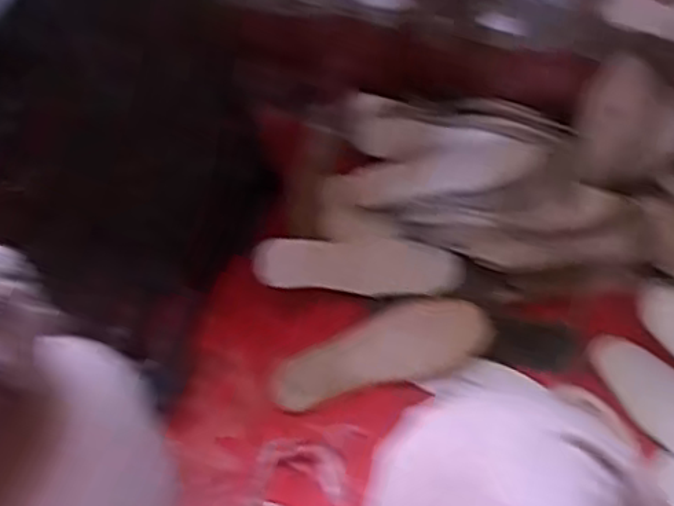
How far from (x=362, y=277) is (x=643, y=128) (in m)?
0.35

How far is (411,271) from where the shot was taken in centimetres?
88.8

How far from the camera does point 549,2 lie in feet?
2.52

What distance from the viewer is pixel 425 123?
91.7 cm

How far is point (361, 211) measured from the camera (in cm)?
92.6

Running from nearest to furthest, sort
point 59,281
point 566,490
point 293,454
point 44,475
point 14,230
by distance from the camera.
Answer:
point 566,490
point 44,475
point 14,230
point 59,281
point 293,454

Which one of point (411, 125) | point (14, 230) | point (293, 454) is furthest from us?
point (411, 125)

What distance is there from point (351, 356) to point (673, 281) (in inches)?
13.81

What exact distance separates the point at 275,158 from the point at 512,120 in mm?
281

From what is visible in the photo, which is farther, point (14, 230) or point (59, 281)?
point (59, 281)

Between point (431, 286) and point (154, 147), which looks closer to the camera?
point (154, 147)

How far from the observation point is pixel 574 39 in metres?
0.80

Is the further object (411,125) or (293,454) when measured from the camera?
(411,125)

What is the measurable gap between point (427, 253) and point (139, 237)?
0.990 ft

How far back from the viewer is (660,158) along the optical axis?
34.21 inches

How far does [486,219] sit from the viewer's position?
33.78 inches

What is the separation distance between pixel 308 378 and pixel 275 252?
0.14 meters

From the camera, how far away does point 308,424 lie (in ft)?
2.78

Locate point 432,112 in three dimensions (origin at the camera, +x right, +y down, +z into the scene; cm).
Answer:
(11.1, -16.4, 91.9)

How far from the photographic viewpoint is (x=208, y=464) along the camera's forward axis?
2.759 ft

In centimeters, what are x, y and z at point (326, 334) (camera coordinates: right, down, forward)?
(-1.0, 8.9, 89.5)

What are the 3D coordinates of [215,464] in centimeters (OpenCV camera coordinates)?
(-12.1, 21.2, 84.2)

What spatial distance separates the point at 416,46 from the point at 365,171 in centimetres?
15.7
